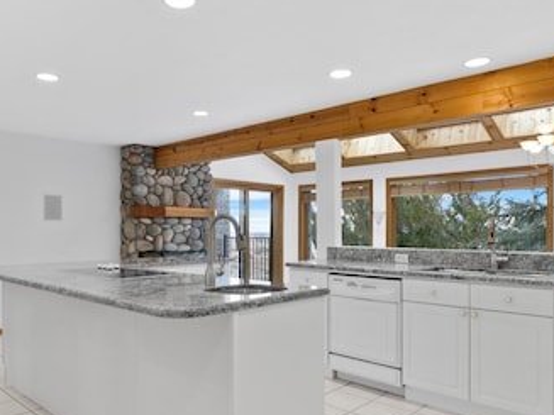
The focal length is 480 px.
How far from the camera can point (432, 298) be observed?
10.9ft

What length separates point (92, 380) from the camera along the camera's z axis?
2.56 metres

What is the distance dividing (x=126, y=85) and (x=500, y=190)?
5.39 meters

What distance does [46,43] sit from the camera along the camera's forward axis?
9.41 feet

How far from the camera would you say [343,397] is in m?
3.50

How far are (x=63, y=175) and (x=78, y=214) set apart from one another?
0.54m

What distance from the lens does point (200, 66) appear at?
11.1 feet

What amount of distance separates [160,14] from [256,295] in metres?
1.61

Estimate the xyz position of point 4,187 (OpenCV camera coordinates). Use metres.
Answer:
(-3.25, -0.24, 5.35)

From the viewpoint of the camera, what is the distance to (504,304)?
303 cm

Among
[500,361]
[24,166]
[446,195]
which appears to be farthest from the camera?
[446,195]

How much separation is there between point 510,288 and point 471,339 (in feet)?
1.34

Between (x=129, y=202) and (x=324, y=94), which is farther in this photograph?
(x=129, y=202)

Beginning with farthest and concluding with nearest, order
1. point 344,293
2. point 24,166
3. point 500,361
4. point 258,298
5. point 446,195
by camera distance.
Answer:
point 446,195
point 24,166
point 344,293
point 500,361
point 258,298

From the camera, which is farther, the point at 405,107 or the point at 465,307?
the point at 405,107

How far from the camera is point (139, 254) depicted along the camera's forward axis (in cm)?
642

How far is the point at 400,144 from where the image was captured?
7218 millimetres

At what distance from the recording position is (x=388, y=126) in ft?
13.8

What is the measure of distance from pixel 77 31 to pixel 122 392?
206 cm

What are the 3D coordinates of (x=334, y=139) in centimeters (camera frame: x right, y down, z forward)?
(51, -63, 460)

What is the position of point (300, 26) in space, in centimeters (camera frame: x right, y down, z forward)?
(12, -103, 279)

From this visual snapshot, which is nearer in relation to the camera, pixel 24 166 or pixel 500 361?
pixel 500 361

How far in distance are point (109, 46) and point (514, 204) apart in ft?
19.5
